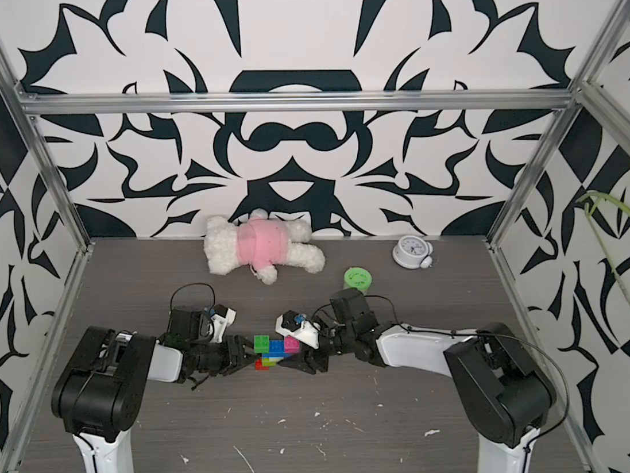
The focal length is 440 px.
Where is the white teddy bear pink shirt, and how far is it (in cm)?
(262, 242), 109.5 cm
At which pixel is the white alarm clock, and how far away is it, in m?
(412, 251), 1.160 m
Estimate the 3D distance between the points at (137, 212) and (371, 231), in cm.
66.7
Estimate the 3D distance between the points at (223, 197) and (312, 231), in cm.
26.9
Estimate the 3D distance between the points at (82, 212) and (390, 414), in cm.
94.8
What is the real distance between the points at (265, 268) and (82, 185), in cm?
52.3
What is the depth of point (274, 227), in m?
1.110
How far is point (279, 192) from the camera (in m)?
1.164
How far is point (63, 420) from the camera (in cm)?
53.2
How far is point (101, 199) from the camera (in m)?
1.202
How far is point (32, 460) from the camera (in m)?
0.859
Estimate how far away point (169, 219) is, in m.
1.226
